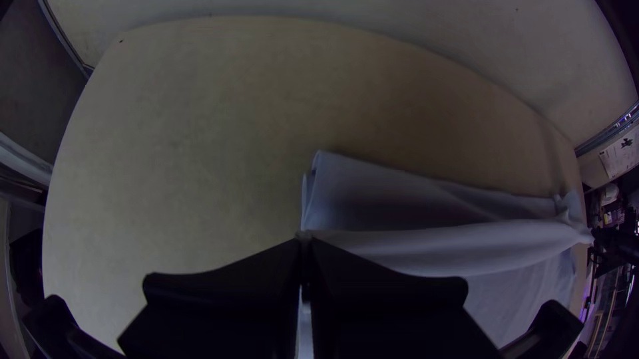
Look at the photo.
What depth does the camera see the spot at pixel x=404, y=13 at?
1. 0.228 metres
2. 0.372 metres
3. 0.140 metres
1

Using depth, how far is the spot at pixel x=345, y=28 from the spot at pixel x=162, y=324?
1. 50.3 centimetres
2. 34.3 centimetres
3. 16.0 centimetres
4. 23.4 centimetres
2

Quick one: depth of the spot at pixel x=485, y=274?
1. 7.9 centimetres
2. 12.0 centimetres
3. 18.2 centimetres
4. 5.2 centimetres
3

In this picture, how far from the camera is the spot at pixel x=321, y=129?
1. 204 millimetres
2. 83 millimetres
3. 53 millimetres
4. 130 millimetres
1

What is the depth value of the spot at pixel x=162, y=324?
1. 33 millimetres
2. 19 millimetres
1

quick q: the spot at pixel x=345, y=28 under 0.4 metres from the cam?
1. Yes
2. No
1

